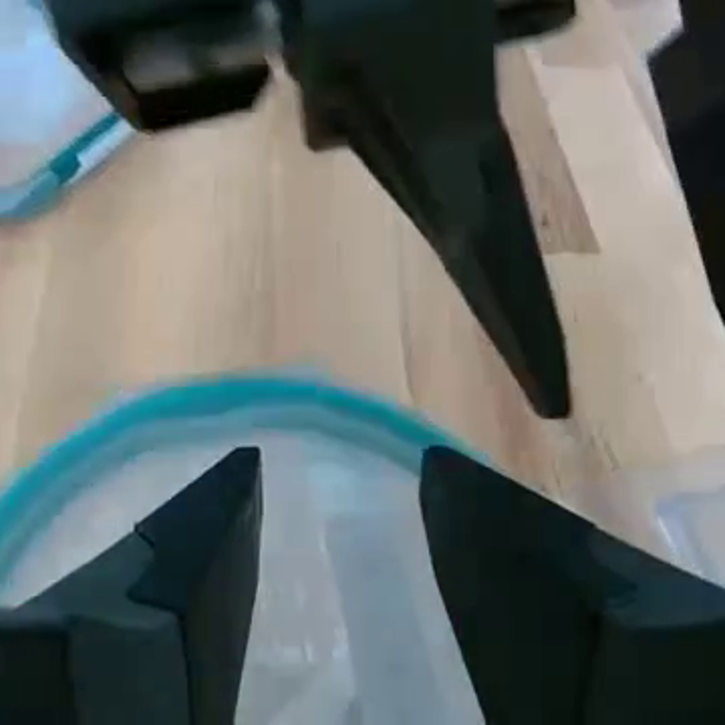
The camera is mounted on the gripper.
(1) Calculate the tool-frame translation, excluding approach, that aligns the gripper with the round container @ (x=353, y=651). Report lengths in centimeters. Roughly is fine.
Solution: right by 1, down by 8
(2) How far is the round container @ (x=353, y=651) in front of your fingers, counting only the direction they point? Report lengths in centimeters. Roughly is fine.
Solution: 5
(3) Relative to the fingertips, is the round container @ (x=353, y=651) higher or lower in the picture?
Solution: lower
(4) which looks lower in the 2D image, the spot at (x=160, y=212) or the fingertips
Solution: the fingertips
